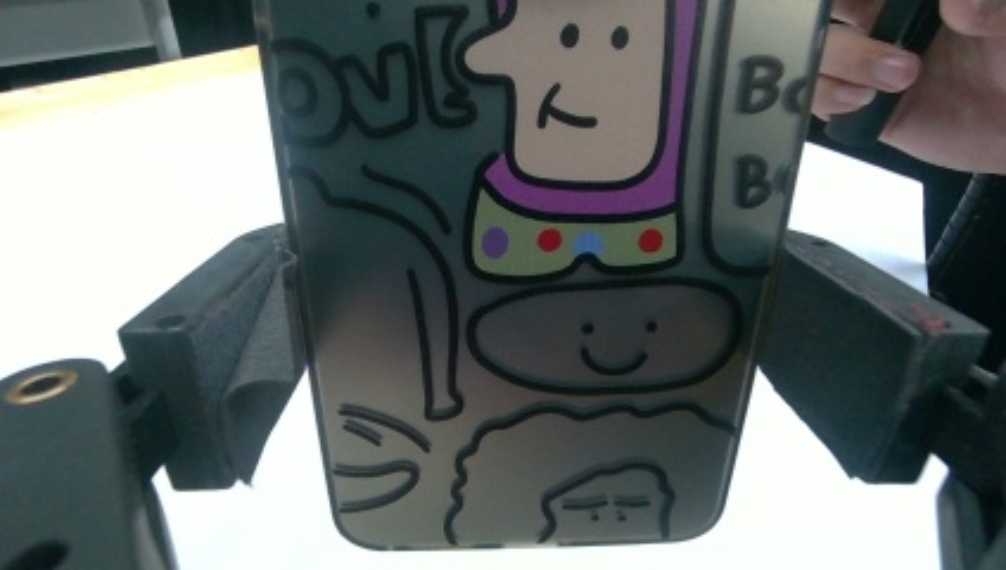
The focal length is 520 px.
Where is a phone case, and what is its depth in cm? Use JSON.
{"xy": [539, 148], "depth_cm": 6.9}
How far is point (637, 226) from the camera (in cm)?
7.4
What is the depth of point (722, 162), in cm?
7.2
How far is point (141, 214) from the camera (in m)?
0.261
